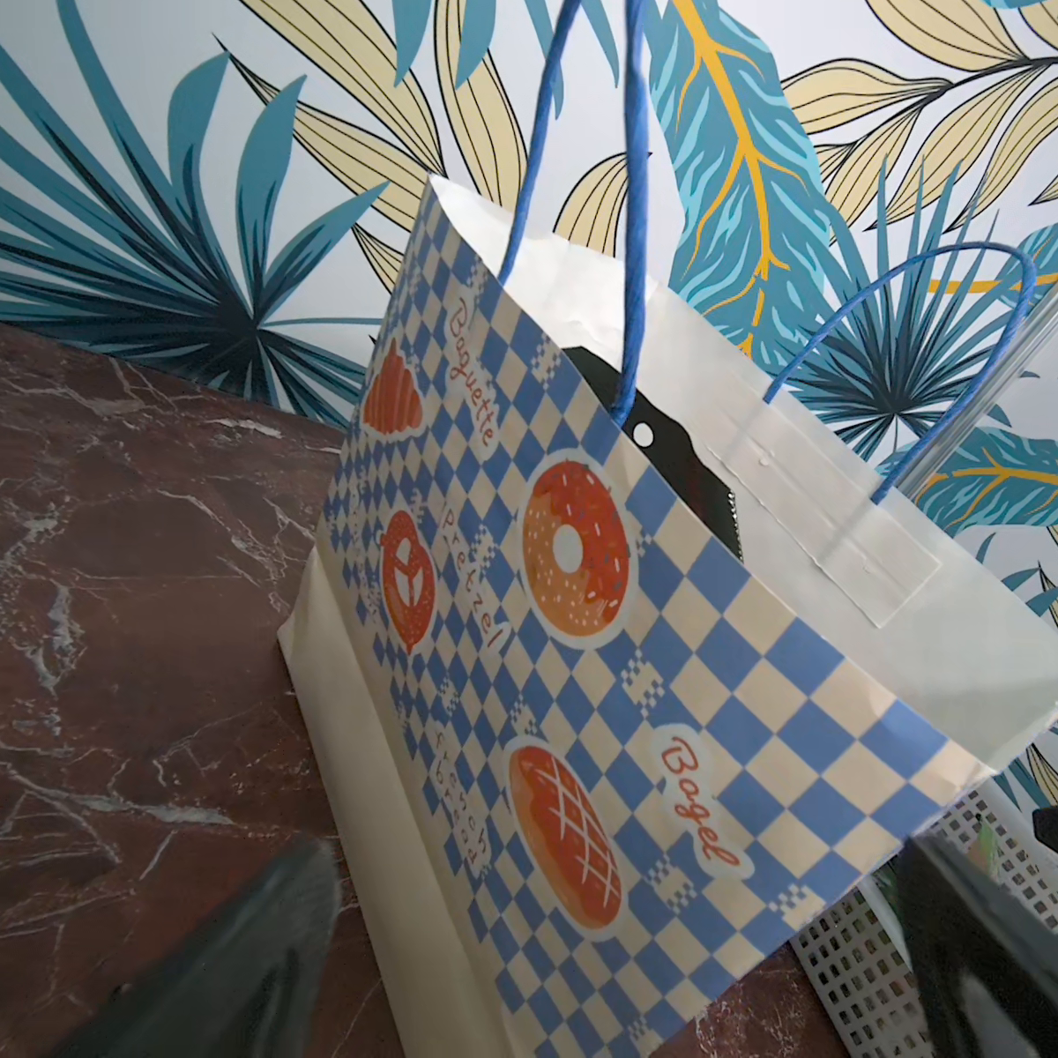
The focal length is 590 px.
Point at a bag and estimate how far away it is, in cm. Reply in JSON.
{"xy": [682, 718], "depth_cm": 13.9}
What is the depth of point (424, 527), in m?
0.23
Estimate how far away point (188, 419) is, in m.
0.47
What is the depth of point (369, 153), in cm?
48.2
